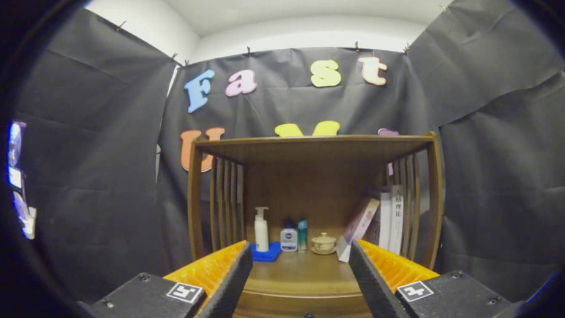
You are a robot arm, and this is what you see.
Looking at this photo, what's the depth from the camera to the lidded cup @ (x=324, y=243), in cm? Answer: 64.2 centimeters
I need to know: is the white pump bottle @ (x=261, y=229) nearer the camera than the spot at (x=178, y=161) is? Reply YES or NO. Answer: YES
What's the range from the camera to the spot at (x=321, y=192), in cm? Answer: 79.2 centimeters
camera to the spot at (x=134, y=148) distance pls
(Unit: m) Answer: 0.895 meters
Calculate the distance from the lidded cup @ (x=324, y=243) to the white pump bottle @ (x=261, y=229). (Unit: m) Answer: 0.239 meters
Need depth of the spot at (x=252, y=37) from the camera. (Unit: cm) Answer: 146.4 centimeters
